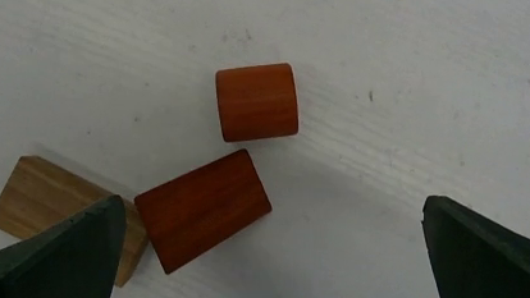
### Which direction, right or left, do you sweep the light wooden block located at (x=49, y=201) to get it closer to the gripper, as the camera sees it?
right

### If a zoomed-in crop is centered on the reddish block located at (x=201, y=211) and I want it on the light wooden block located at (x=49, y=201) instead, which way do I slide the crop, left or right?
left

